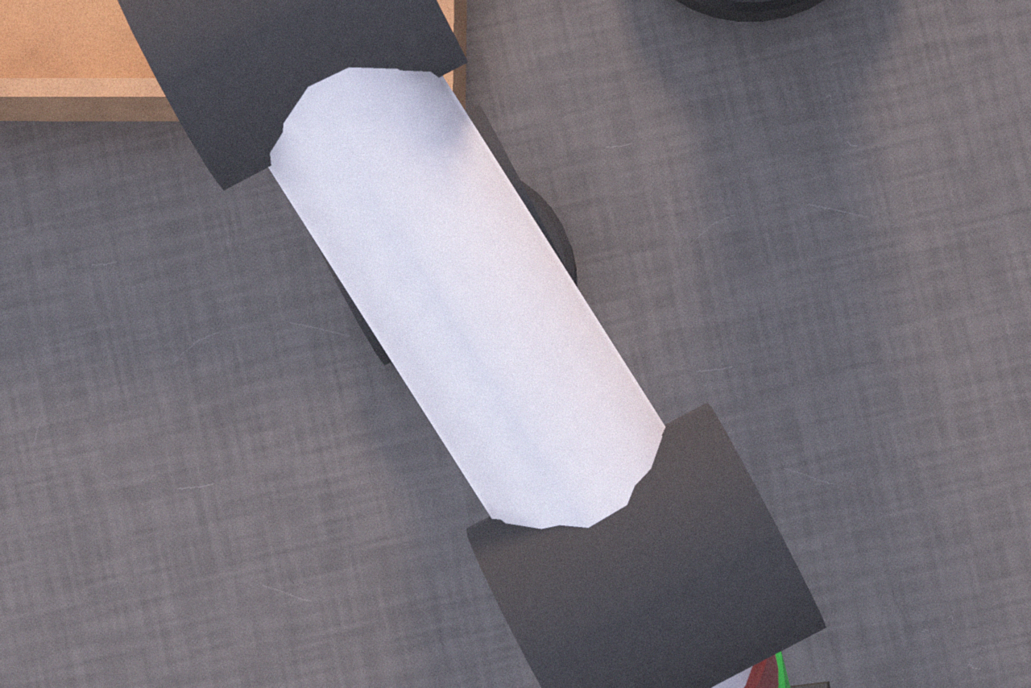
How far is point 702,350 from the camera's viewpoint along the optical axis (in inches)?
68.21

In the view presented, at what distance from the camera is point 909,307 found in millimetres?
1728

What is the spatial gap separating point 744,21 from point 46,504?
42.7 centimetres

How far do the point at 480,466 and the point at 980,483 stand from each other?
24.58 inches

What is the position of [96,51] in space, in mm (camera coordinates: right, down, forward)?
(-213, -149, 1765)

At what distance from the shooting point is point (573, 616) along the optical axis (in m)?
1.121

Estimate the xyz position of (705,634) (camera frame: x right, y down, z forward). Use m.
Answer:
(0.062, 0.094, 1.126)

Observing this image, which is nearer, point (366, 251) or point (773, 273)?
point (366, 251)

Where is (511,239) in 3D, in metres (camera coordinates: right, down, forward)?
(-0.001, -0.034, 1.136)

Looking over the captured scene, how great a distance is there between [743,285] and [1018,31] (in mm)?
188

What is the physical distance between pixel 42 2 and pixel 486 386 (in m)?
0.706

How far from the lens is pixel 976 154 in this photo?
68.22 inches

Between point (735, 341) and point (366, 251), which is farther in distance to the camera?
point (735, 341)

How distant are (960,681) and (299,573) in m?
0.333

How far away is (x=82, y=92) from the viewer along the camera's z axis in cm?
169.0

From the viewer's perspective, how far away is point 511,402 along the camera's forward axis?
44.43 inches

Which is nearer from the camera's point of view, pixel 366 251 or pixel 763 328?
pixel 366 251

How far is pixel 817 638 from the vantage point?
1715 millimetres

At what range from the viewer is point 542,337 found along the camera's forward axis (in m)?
1.131

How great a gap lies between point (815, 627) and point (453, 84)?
58.7 cm

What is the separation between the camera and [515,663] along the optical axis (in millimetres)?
1724
